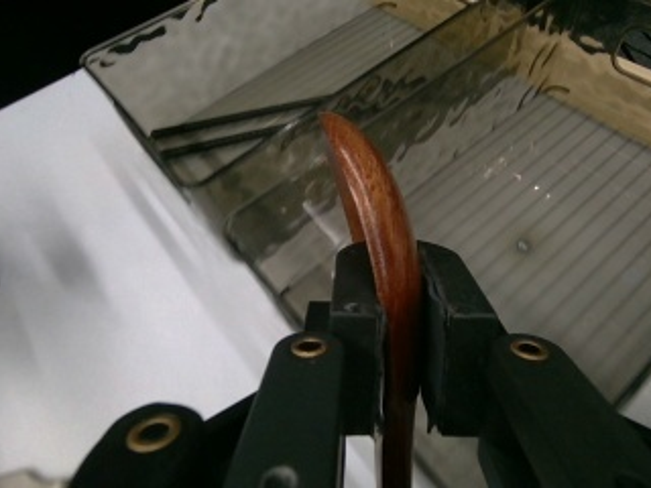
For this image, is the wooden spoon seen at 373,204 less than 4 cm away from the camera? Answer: No.
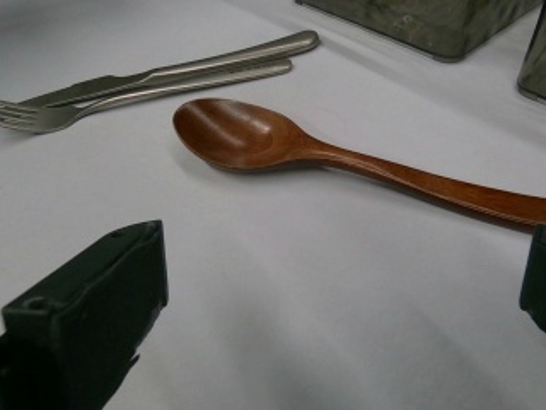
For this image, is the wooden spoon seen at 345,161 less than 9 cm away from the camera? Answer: No.
